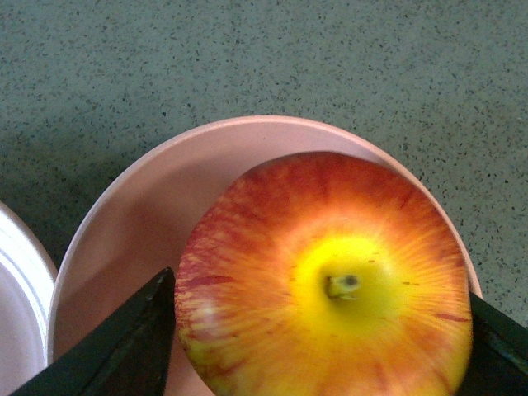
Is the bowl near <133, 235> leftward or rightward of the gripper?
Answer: Left
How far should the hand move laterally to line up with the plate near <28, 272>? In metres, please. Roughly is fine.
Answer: Left: 0.10 metres
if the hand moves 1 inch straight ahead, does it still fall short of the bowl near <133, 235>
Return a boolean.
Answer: False
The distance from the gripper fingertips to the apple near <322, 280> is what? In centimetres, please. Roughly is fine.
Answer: ~3 centimetres
